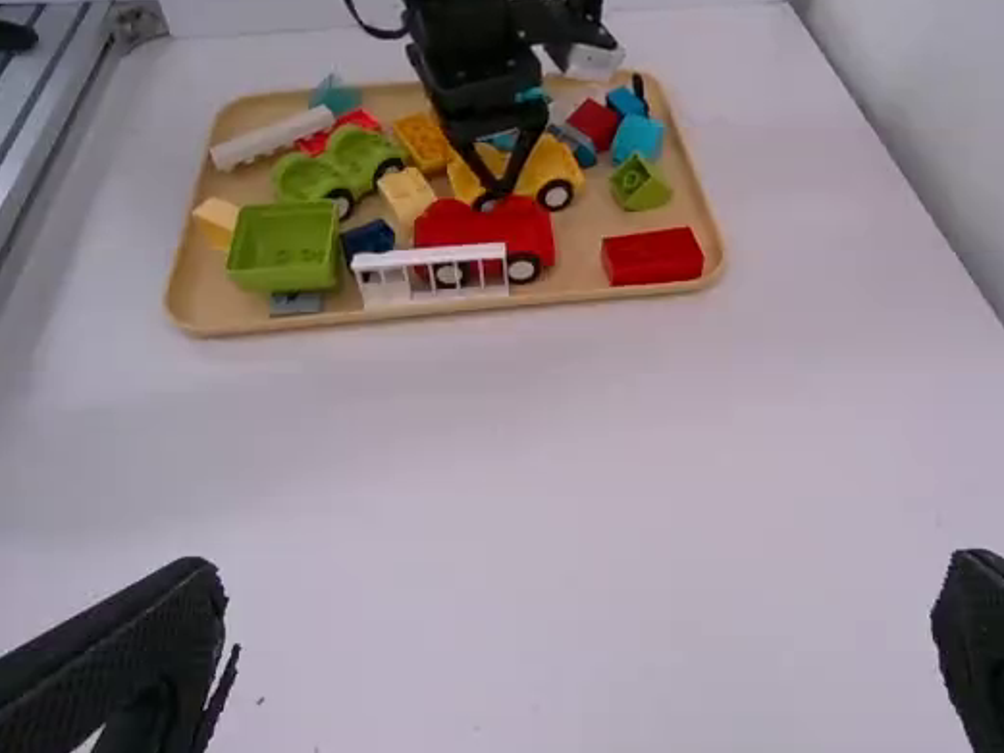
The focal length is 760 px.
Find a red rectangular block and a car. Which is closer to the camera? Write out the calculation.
Red rectangular block: pixel (665, 255), depth ≈ 51.3 cm
Car: pixel (357, 156), depth ≈ 57.1 cm
Comparison: 51.3 < 57.1
Closer: red rectangular block
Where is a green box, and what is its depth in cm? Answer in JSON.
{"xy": [284, 245], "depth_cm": 50.3}
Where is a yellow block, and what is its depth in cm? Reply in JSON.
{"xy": [430, 149], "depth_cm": 58.2}
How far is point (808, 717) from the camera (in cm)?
35.1
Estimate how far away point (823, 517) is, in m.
0.418
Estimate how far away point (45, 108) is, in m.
0.586
